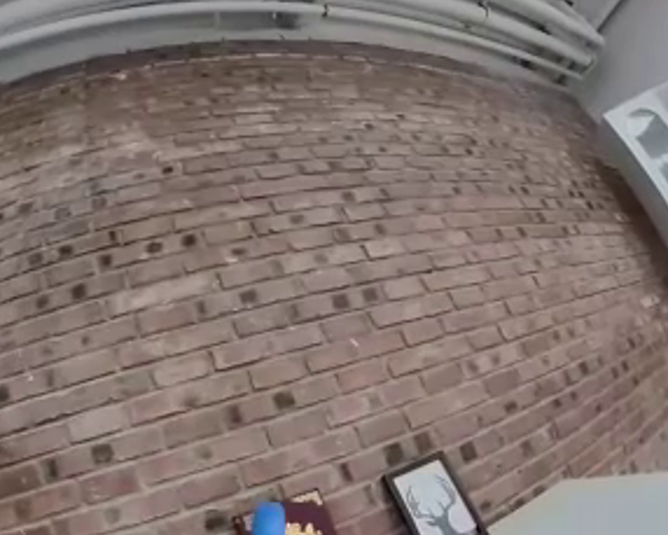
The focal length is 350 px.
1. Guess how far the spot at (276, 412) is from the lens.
~63.5 cm
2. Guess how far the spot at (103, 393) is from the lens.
~55.3 cm
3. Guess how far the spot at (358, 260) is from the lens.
~91.2 cm
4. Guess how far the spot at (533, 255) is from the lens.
~117.6 cm
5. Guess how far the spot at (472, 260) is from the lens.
~105.3 cm
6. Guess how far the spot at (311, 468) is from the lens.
~59.2 cm
